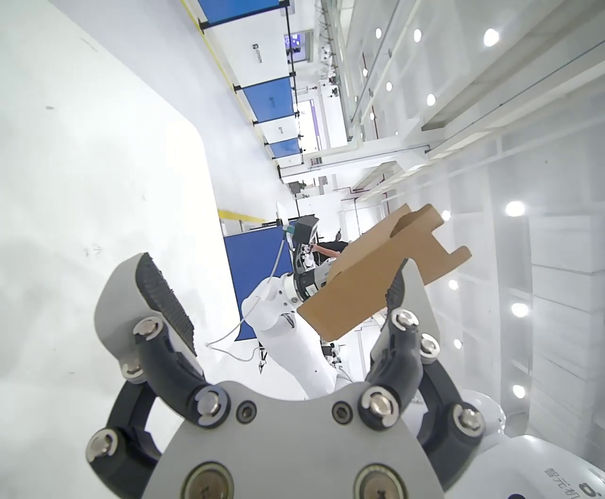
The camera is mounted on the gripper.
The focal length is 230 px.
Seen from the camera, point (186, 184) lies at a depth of 1.7 ft.
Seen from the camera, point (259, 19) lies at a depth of 8.8 ft.
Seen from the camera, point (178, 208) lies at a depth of 1.5 ft.
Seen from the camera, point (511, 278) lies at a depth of 14.1 ft.
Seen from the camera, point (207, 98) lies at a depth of 8.5 ft.
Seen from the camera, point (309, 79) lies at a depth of 20.8 ft.
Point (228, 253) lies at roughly 4.0 ft from the camera.
